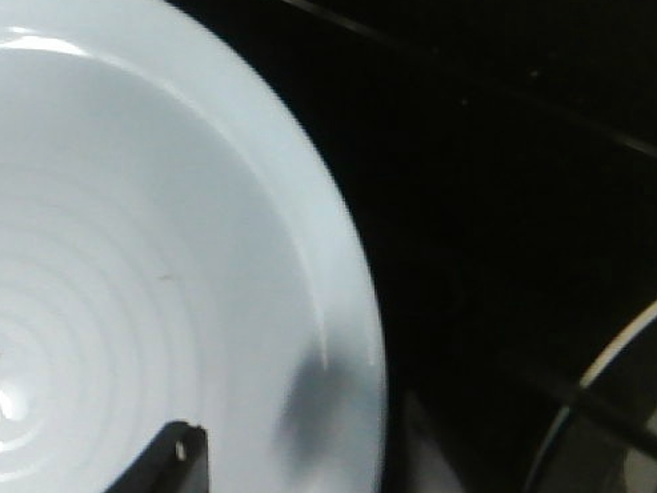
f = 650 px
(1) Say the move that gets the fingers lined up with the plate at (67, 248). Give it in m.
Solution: 0.052 m left, 0.027 m up
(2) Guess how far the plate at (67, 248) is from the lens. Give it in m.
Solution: 0.146 m
